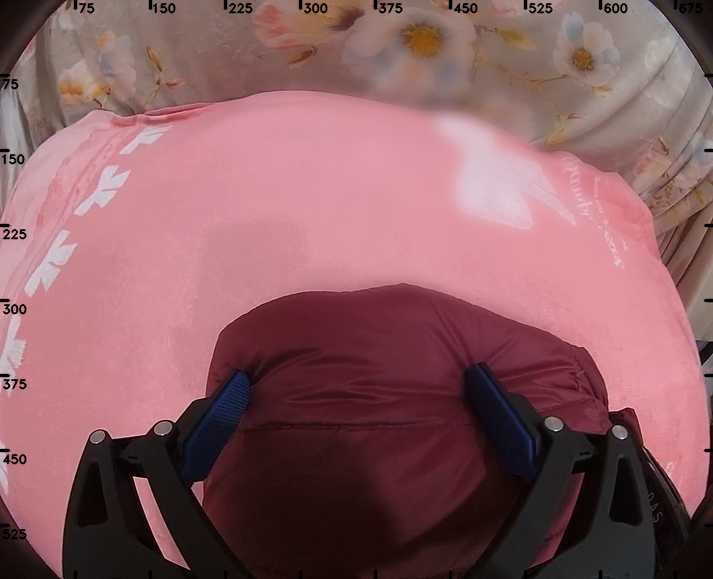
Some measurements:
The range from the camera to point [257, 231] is 9.3 inches.
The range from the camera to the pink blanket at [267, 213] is 9.8 inches.
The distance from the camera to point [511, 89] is 13.1 inches.
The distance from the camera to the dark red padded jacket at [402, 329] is 4.3 inches.
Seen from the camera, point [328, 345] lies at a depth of 4.2 inches.
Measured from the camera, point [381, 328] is 4.3 inches away.
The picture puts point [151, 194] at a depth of 10.4 inches.
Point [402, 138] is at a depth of 13.3 inches.
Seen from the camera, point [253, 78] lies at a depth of 13.6 inches.
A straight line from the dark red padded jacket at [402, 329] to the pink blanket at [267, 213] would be 7.8 inches long.
